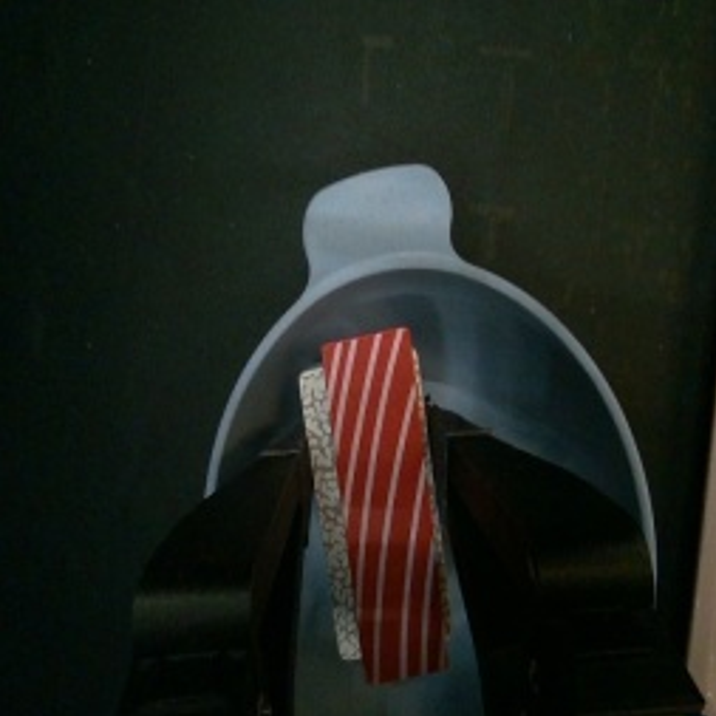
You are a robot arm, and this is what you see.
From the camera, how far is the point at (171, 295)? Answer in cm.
roughly 19.5 cm
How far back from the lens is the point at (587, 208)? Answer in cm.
roughly 16.8 cm
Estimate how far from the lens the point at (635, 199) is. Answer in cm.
roughly 16.5 cm
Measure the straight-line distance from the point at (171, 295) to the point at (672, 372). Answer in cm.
roughly 20.5 cm
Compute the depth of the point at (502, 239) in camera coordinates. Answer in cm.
roughly 17.1 cm
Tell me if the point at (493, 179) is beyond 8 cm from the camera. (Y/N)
Y
